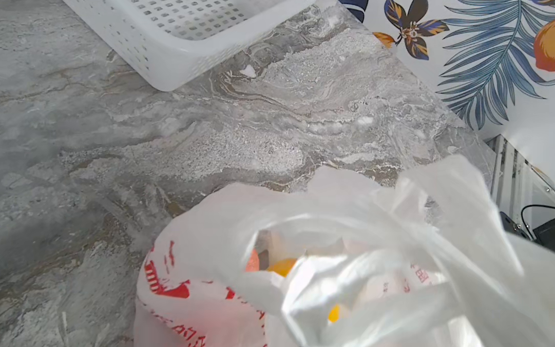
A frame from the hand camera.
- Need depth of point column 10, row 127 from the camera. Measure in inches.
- ~11.9 in
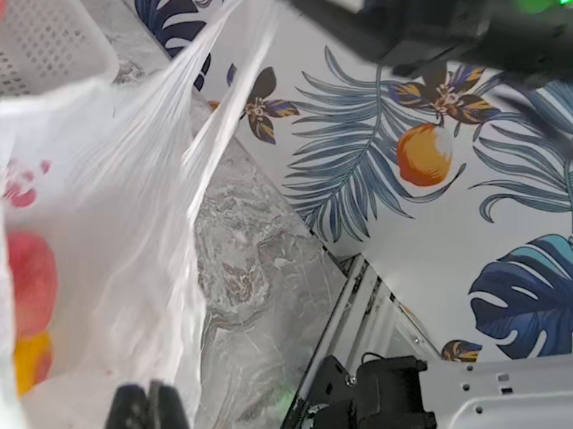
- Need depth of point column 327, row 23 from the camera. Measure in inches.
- ~11.0 in
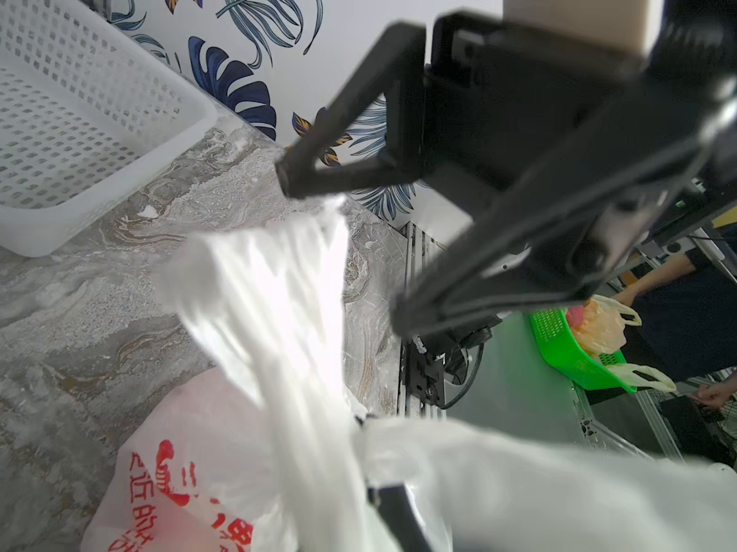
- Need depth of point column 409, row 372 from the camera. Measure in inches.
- ~19.2 in
